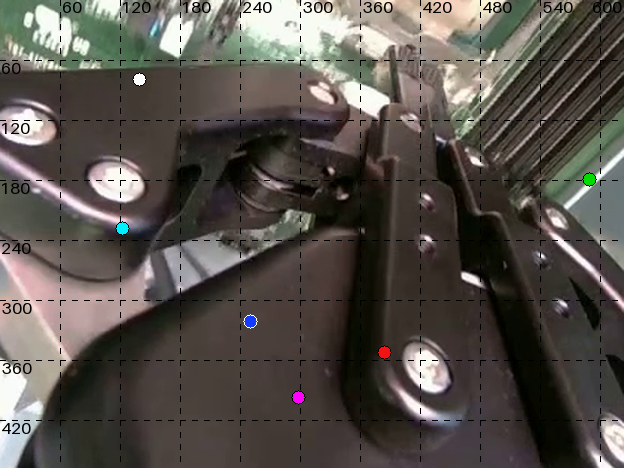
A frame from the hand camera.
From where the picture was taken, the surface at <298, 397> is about 3 inches away.
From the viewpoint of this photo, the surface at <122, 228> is 3 inches away.
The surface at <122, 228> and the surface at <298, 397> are 1 inch apart.
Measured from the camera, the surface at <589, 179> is 8 inches away.
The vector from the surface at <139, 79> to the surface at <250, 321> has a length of 2 inches.
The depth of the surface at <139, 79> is 4 inches.
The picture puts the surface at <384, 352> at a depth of 3 inches.
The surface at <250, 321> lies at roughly 3 inches from the camera.
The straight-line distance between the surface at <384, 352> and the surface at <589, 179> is 7 inches.
